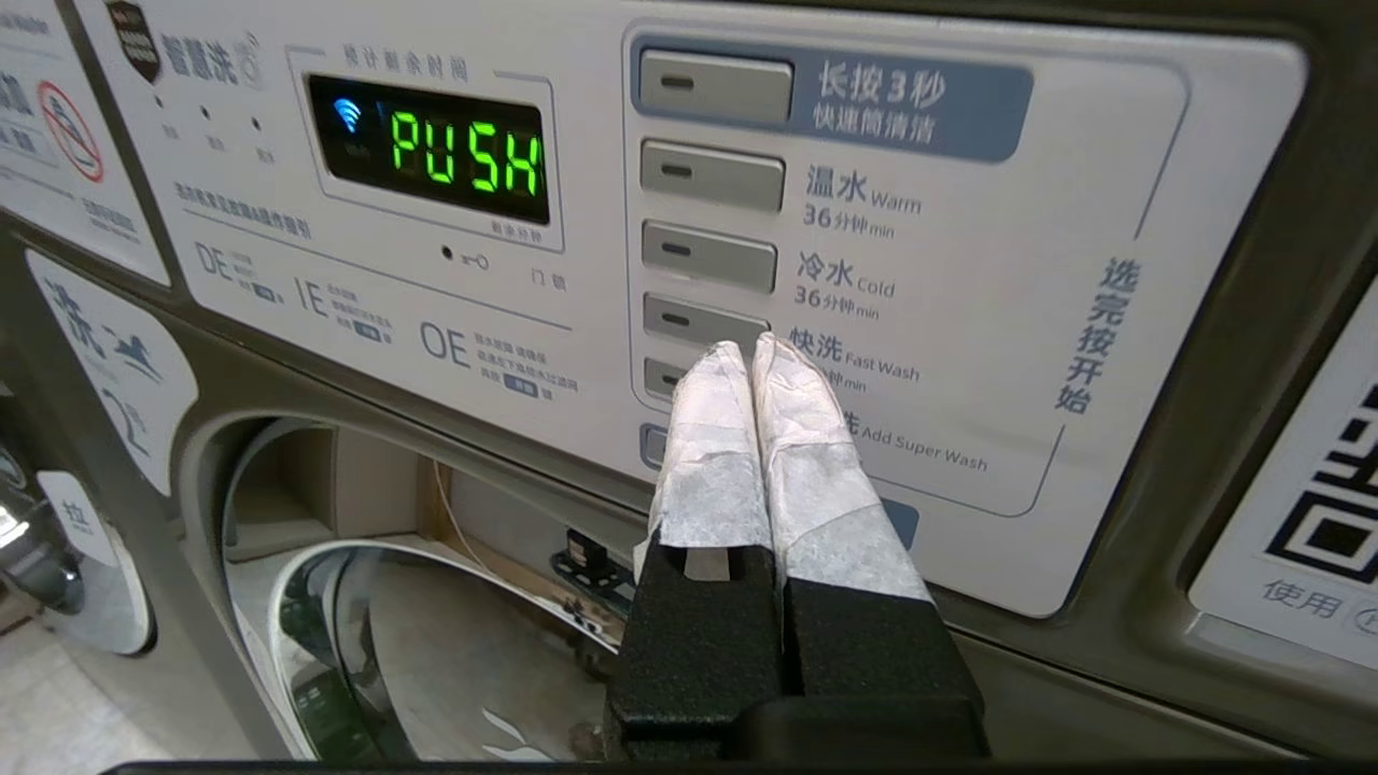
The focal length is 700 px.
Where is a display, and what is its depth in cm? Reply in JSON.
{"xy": [437, 146], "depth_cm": 16.9}
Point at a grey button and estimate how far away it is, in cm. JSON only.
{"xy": [715, 256], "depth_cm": 14.8}
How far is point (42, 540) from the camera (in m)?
0.737
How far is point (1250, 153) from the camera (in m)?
0.101
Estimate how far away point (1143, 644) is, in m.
0.147
